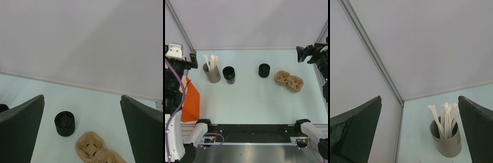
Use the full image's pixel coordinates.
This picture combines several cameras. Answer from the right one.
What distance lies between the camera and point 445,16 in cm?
56.5

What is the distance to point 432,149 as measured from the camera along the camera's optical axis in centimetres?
58.2

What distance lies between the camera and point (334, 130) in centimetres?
7.1

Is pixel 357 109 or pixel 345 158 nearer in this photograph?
pixel 345 158

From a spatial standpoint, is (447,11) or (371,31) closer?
(447,11)

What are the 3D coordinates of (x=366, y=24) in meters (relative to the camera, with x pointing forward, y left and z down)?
(0.615, 0.205, -0.260)

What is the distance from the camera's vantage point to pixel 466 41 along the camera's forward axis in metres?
0.626

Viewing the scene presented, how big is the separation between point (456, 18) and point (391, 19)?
28.6cm

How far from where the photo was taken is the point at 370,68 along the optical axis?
66.0 centimetres

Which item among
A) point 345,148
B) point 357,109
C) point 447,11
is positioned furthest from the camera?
point 447,11

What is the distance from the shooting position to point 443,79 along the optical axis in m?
0.783

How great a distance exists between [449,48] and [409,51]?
20.1 centimetres

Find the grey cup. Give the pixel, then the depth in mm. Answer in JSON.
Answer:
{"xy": [450, 145], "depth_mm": 476}

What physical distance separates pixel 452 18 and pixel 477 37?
0.157 metres

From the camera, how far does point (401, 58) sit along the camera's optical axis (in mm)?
712

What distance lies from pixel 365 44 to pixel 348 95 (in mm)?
287

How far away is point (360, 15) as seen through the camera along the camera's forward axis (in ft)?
1.947

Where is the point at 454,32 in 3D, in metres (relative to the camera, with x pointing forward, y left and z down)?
(0.605, -0.199, -0.227)
